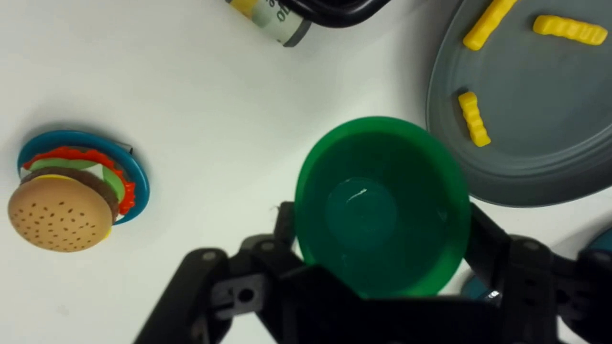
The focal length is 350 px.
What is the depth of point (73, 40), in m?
0.24
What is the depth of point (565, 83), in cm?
29.9
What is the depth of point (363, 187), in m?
0.18
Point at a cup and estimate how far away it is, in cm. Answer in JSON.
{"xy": [382, 267], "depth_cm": 16.7}
